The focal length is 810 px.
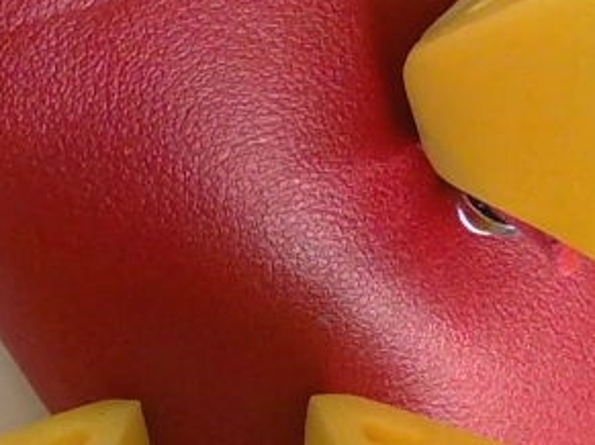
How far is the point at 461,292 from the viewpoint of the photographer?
0.326ft

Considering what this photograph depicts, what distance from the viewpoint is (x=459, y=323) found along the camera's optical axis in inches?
3.95

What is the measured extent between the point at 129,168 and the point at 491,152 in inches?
1.40

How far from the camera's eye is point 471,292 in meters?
0.100

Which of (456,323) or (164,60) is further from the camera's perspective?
(456,323)

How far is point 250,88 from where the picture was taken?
0.271ft

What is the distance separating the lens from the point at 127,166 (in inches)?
3.15

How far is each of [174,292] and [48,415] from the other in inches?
0.98

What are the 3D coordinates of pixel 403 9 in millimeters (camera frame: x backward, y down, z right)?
(-87, -23, 11)

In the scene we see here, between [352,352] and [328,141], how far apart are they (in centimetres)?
2.5

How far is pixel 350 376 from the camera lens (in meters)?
0.097

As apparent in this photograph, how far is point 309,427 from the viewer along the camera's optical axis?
0.091 meters

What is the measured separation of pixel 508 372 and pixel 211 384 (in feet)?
0.125

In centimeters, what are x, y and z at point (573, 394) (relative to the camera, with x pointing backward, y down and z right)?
(-11.0, 2.2, 3.5)

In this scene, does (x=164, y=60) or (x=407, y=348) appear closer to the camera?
(x=164, y=60)

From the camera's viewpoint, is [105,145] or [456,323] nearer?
[105,145]

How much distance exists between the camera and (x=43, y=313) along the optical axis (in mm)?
83

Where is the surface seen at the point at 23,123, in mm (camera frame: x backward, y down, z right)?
(-75, -10, -27)

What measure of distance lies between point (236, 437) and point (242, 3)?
4.9cm

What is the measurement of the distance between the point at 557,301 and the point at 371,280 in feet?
0.087

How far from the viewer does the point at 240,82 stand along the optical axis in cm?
8.2
